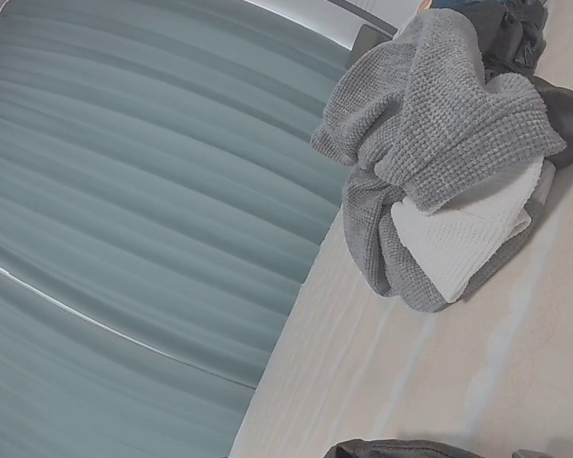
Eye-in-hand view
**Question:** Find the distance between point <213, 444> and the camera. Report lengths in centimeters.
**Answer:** 146.7 centimeters.

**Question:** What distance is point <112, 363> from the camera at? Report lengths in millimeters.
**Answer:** Approximately 1447 millimeters.

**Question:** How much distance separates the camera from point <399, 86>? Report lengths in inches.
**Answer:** It's roughly 7.9 inches from the lens.

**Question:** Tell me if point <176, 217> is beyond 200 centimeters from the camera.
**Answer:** No.

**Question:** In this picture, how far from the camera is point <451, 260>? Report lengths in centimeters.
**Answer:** About 15.5 centimeters from the camera.

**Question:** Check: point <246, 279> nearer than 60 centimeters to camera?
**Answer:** No.

